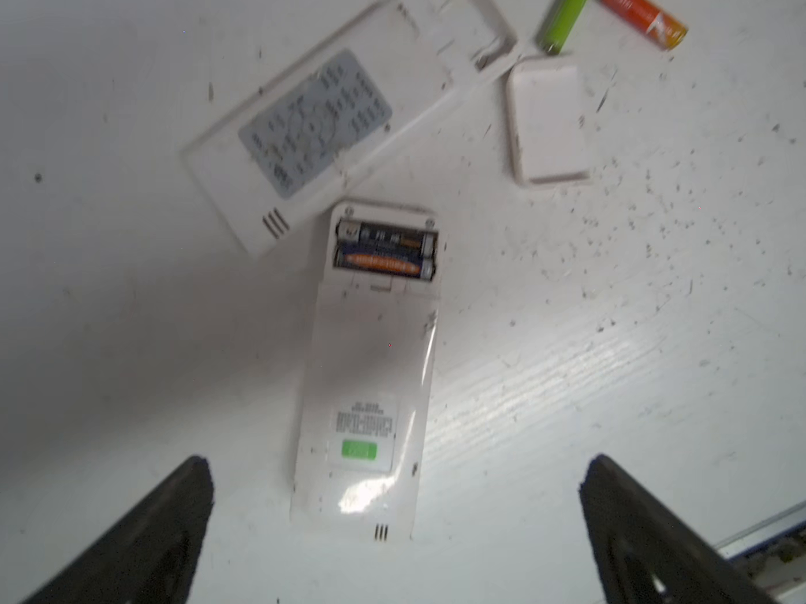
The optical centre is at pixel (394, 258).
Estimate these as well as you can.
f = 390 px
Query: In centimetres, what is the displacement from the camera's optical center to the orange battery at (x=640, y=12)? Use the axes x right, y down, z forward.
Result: (11.5, -10.4, 18.1)
